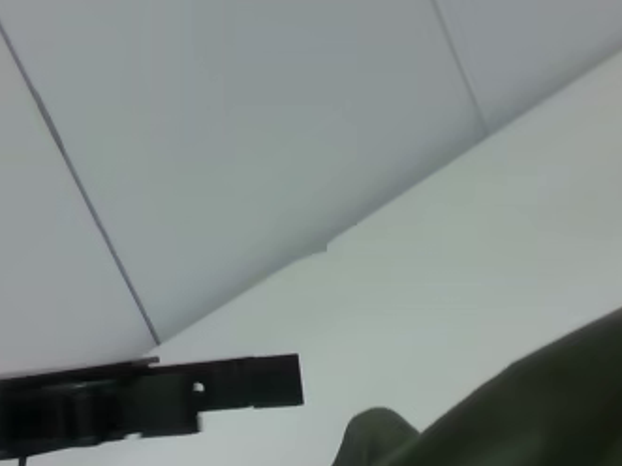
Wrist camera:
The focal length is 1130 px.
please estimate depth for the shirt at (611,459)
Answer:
0.485 m
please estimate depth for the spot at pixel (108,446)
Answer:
0.784 m
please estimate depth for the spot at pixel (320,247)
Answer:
1.034 m
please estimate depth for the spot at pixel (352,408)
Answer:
0.663 m
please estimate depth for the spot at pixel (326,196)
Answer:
1.040 m
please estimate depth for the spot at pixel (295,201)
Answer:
1.024 m
